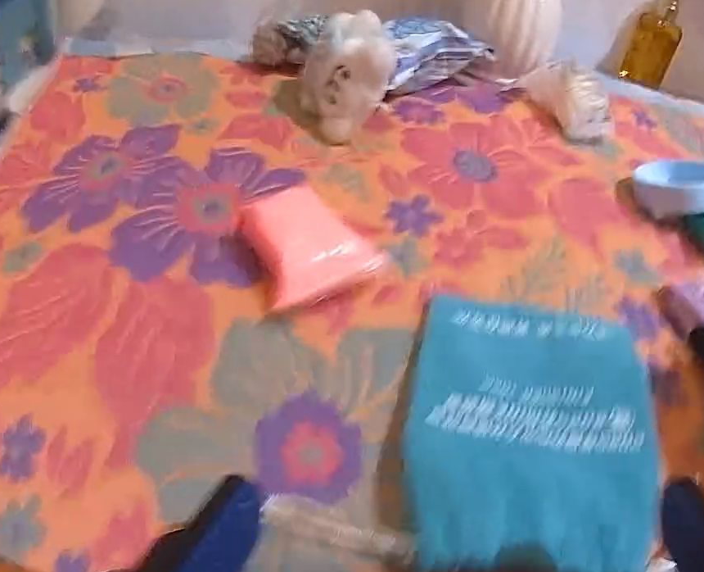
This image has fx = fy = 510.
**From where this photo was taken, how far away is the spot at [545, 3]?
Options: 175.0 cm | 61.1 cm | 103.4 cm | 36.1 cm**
36.1 cm

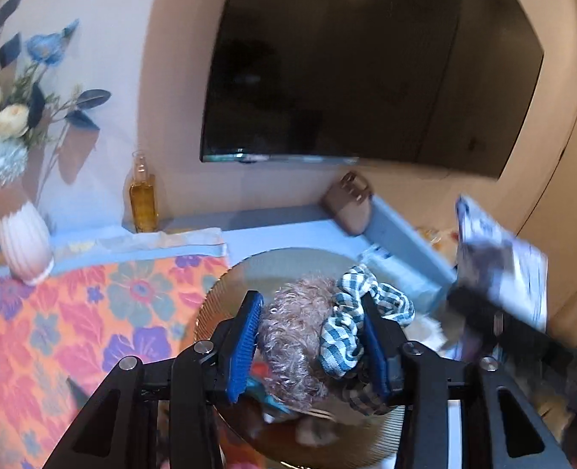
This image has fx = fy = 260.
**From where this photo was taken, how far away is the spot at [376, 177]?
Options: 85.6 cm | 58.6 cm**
58.6 cm

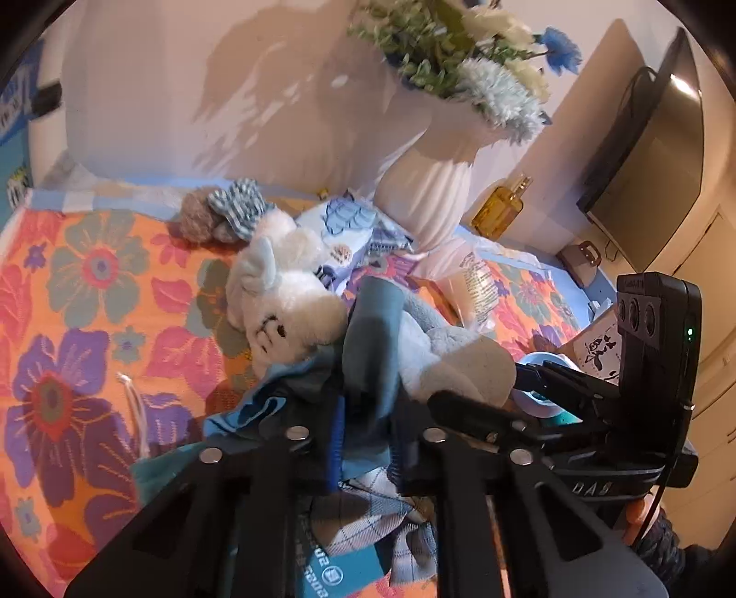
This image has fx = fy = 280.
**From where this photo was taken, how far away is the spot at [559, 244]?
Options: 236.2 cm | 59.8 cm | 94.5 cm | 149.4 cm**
59.8 cm

